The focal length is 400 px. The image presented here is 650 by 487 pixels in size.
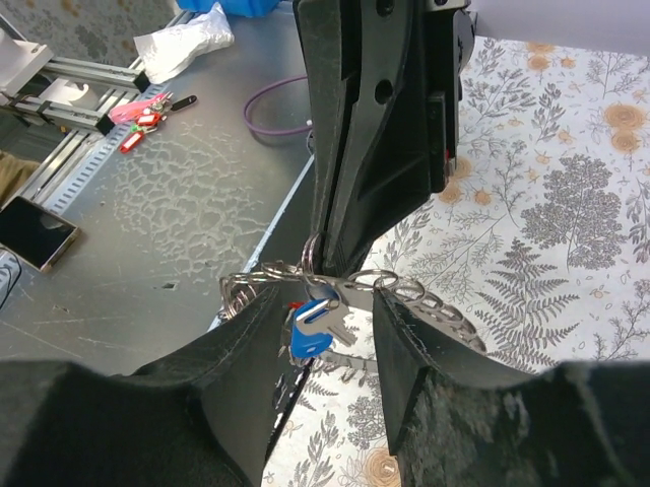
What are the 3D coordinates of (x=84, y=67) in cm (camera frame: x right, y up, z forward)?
(-47.2, 35.0, 76.1)

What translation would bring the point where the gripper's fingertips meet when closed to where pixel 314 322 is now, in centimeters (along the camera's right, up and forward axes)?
(-0.6, -1.4, 2.6)

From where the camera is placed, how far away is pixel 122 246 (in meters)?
0.557

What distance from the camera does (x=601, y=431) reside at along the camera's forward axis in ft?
0.101

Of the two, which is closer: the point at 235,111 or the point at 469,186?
the point at 469,186

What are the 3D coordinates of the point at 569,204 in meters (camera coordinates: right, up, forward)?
(0.279, 0.051, 0.457)

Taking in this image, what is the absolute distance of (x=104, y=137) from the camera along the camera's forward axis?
680 mm

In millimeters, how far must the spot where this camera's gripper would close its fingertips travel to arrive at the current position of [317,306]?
24

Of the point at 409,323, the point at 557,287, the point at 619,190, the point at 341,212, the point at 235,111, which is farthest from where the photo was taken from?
the point at 235,111

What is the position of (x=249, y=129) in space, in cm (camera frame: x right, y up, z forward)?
(-12.3, 18.5, 61.7)

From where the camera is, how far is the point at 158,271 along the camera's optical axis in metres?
0.524

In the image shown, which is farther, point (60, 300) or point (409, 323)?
point (60, 300)

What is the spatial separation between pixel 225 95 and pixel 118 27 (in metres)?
1.754

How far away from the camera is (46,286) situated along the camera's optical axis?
0.550 m

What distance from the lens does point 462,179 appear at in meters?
0.501

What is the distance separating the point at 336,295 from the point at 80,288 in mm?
502

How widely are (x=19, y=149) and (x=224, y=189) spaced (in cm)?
189.0

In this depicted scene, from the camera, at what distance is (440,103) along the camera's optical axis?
18.6 centimetres

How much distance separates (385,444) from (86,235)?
0.502 meters

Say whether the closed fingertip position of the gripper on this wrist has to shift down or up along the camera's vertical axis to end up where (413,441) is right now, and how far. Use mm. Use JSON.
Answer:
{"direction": "down", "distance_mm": 20}

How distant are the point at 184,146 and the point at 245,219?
0.633 ft

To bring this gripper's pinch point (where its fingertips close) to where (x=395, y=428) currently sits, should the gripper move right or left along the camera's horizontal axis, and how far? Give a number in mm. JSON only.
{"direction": "right", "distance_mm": 17}

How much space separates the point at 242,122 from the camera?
0.627 m

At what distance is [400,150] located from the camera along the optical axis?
0.646 feet

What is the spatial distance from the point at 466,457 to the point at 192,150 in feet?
2.087

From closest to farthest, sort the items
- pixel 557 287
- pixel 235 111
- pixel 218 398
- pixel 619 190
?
pixel 218 398 < pixel 557 287 < pixel 619 190 < pixel 235 111

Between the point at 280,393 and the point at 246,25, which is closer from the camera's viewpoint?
the point at 280,393
